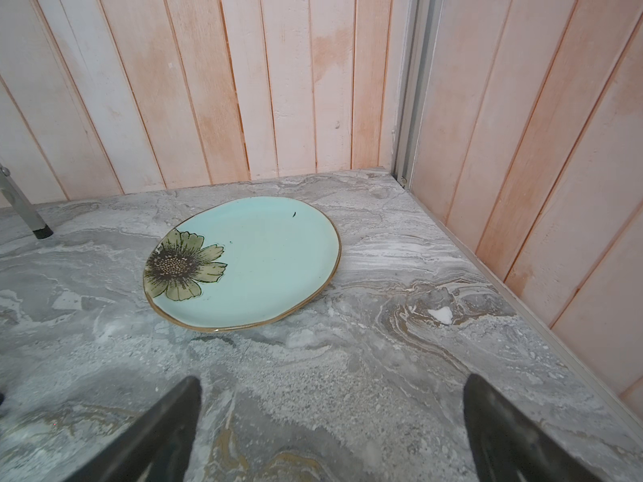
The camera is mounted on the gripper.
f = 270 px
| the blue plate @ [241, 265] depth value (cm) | 30.3 |
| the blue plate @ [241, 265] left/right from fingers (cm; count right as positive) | -10.6 |
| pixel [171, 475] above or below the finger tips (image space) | below |
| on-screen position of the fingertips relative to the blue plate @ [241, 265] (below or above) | below |
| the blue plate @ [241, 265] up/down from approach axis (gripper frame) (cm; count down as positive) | 7.3 |
